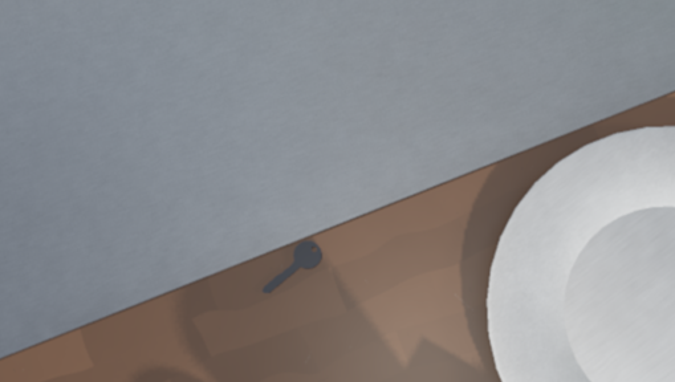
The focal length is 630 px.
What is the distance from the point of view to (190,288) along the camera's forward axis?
1.500 ft

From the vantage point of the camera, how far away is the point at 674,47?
1.120 m

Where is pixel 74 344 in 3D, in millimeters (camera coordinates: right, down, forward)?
(-188, 110, 454)

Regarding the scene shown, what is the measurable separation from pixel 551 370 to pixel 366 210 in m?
0.684

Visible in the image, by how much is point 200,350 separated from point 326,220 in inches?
25.67

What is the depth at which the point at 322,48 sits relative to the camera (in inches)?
45.56

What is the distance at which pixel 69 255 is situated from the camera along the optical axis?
110.6cm

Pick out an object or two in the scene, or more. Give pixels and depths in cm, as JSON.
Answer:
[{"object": "key", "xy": [300, 261], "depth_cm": 45.3}]

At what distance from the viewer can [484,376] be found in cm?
43.2

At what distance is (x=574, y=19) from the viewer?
114.2cm

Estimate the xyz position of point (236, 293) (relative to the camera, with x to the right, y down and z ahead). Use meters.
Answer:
(-0.073, 0.075, 0.454)

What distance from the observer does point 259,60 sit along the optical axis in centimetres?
116.0

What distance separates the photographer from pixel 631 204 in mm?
446
